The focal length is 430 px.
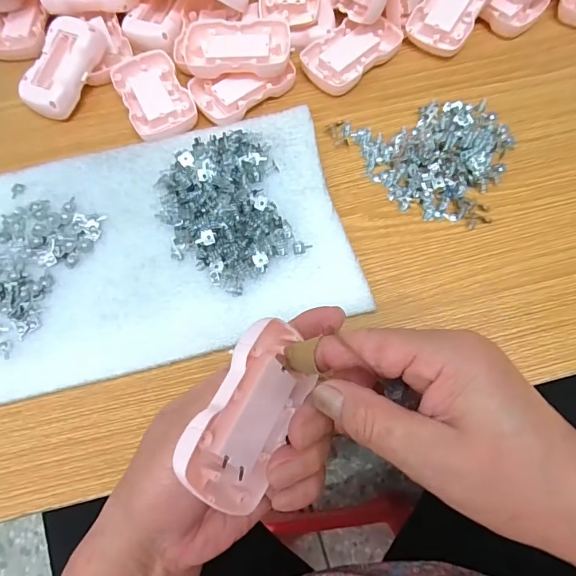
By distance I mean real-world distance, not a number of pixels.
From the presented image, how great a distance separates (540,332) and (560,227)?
0.09 m

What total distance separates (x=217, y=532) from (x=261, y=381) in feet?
0.29

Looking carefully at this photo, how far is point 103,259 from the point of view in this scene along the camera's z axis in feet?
1.05

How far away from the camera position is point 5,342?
299mm

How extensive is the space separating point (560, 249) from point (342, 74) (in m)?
0.23

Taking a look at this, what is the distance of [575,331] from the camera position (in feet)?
0.97

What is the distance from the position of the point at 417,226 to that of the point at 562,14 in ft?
0.88

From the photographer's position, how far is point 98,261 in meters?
0.32

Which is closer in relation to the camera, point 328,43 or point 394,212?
point 394,212

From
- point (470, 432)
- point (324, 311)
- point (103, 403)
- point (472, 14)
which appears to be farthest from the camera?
point (472, 14)

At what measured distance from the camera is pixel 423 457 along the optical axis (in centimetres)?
17.4

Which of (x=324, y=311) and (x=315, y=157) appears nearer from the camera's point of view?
(x=324, y=311)

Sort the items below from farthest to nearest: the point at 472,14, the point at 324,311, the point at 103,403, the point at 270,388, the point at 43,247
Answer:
the point at 472,14 > the point at 43,247 > the point at 103,403 > the point at 324,311 > the point at 270,388

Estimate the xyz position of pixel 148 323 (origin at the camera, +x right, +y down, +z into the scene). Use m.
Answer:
(-0.098, 0.025, 0.298)

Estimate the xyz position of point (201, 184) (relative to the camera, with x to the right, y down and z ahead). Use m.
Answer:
(-0.063, -0.076, 0.314)

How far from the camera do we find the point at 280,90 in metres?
0.37

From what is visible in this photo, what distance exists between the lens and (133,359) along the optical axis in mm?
292

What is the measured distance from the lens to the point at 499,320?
0.30 metres

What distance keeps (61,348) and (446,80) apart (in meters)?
0.38

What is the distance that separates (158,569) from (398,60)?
42.0 cm

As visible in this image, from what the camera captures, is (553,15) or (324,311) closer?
(324,311)

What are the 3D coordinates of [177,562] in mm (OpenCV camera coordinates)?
(-57, 142, 220)

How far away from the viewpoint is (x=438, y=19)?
1.249 ft
